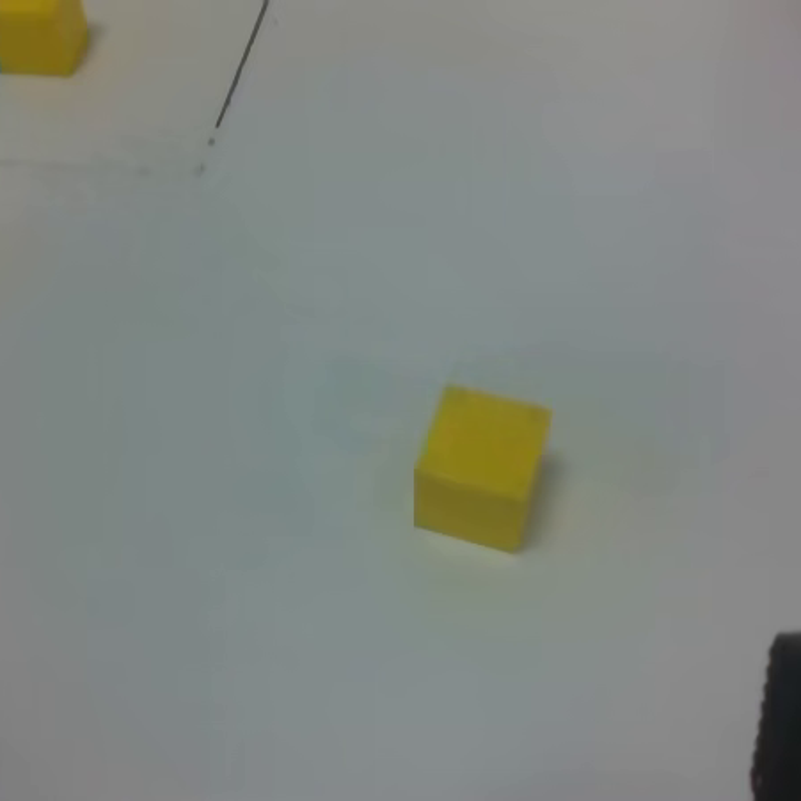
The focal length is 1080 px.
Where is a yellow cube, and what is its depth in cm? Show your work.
Pixel: (478, 466)
Edge pixels: (460, 539), (495, 396)
Apparent size = √((495 − 460)² + (539 − 396)²) = 147 px
True size ≈ 5.3 cm
Depth = focal length × true size ÷ apparent size = 1080 × 5.3 ÷ 147 = 38.9 cm
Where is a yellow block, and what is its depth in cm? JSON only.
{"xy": [39, 36], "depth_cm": 56.1}
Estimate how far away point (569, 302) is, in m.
0.463
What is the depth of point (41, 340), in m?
0.464
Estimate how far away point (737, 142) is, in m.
0.523
